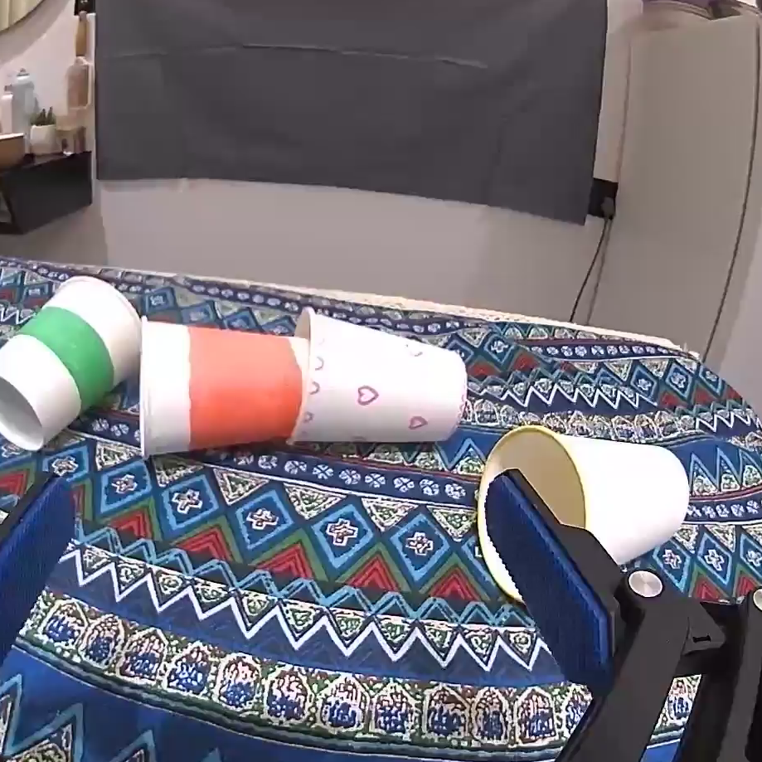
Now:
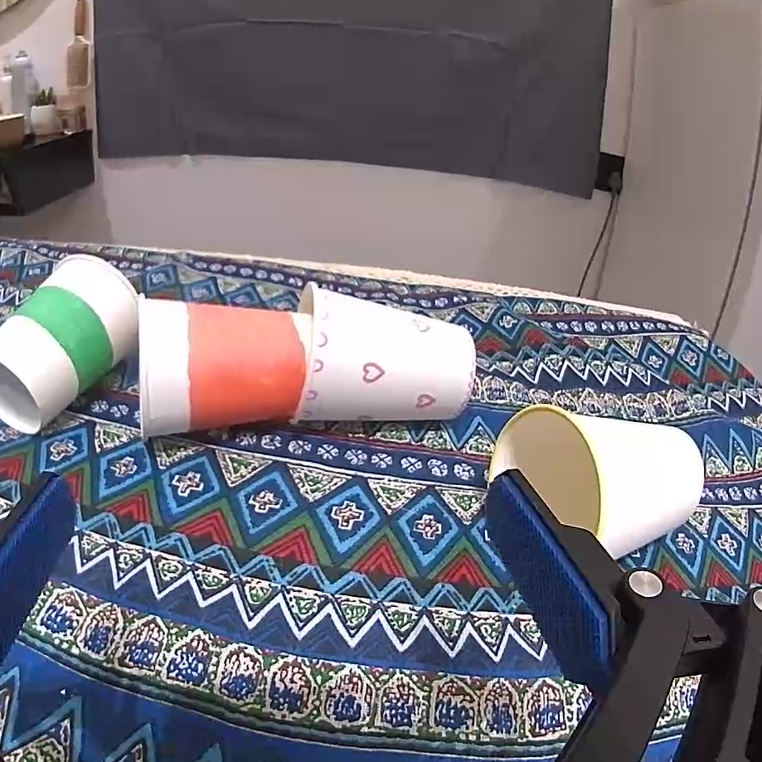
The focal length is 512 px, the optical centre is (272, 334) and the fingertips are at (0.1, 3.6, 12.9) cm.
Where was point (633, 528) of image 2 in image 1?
[618, 545]
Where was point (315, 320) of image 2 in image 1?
[312, 344]
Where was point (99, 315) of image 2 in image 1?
[101, 336]
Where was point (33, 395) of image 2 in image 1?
[36, 412]
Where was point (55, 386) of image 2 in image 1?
[57, 404]
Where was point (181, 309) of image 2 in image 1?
[182, 332]
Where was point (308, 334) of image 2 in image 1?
[305, 358]
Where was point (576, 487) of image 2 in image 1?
[562, 505]
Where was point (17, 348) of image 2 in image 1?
[21, 366]
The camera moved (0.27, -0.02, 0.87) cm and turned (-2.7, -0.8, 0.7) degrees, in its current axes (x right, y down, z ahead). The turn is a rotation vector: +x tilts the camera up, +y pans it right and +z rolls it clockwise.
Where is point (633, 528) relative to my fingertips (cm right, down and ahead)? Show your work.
Same point in image 1: (618, 545)
Lens distortion: too large to triangulate
Depth ≈ 14.7 cm
Right of the camera ≈ 13.7 cm
Down from the camera ≈ 7.3 cm
Offset = (right, down, depth) - fingertips = (13.7, 7.3, 14.7) - (0.1, 3.6, 12.9) = (13.6, 3.7, 1.8) cm
Is that point where the fingertips would close? no
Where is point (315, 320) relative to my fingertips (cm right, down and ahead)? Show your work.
Same point in image 1: (312, 344)
Lens distortion: small
Without the rotation = (312, 344) rotated by (2.7, 0.8, -0.7) degrees = (319, 319)
Shift in x = 319 - 315 = 4 px, too small to triangulate
Depth ≈ 23.6 cm
Right of the camera = (x - centre x) × depth / focal length = (315 - 272) × 23.6 / 512 = 2.0 cm
Down from the camera = (y - centre y) × depth / focal length = (320 - 334) × 23.6 / 512 = -0.6 cm
Offset = (right, down, depth) - fingertips = (2.0, -0.6, 23.6) - (0.1, 3.6, 12.9) = (1.9, -4.2, 10.7) cm
Is that point where the fingertips would close? no
